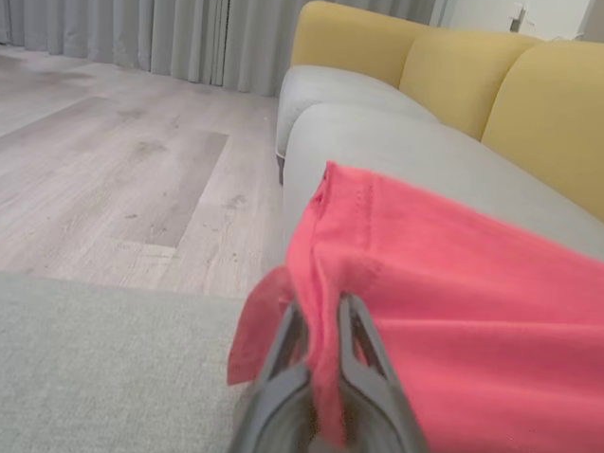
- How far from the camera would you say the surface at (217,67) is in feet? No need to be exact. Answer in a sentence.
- That's 11 ft.
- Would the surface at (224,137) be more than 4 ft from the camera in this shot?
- yes
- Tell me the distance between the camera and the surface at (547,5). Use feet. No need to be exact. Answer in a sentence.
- I'd say 6 ft.
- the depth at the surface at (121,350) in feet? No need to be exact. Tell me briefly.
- Estimated at 1 ft.
